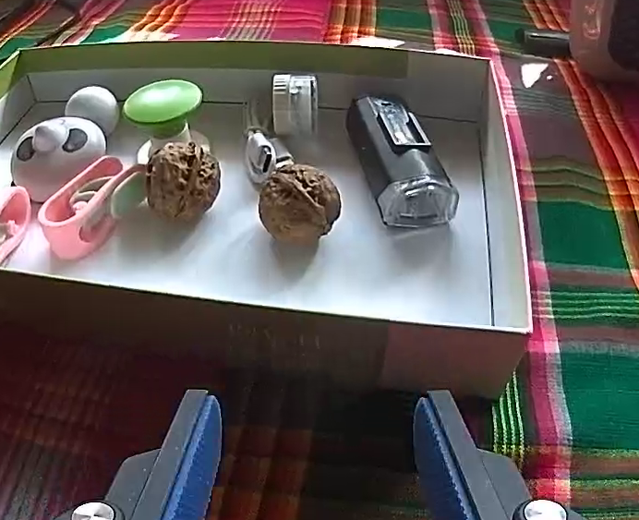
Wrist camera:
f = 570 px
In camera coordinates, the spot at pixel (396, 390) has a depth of 6.4 in.
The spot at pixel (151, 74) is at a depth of 10.3 in.
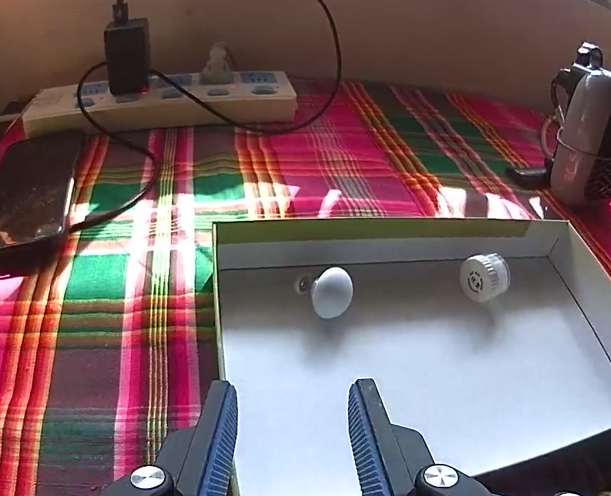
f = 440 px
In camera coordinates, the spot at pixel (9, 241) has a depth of 8.9 in.
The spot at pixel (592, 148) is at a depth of 12.2 in.
